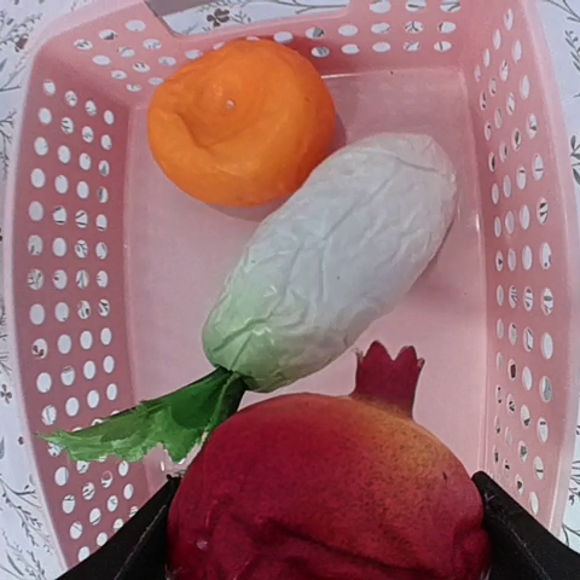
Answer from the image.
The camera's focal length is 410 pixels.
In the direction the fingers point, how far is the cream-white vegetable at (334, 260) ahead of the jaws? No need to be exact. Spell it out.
two inches
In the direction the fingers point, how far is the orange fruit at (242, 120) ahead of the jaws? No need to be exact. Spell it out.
four inches
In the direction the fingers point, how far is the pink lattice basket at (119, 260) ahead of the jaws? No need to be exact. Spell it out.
five inches
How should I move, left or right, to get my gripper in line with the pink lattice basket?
left
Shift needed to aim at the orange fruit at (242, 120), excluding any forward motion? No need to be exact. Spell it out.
left by one inch; up by three inches
